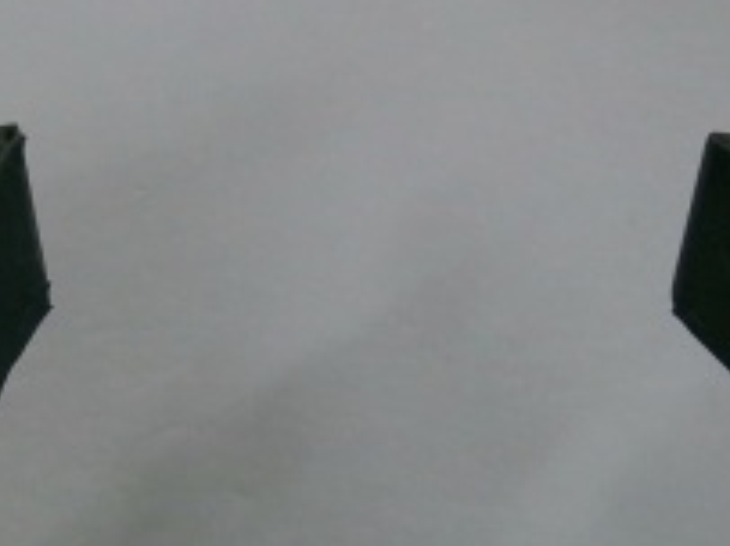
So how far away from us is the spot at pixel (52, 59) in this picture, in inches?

approximately 7.3 inches

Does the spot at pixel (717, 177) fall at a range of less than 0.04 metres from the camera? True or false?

false

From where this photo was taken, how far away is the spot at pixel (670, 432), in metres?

approximately 0.156 metres

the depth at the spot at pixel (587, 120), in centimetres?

approximately 19.5 centimetres

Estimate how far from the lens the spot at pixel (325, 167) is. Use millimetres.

approximately 179 millimetres

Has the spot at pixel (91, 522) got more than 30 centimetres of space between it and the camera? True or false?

false

